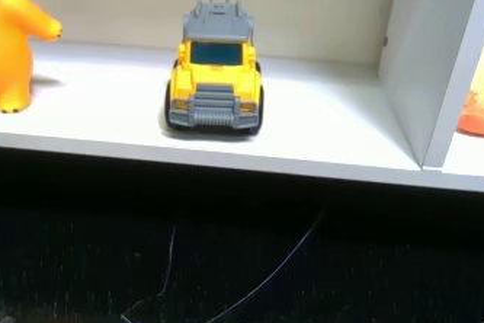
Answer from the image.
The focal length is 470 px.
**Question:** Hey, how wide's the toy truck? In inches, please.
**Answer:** Approximately 2.1 in.

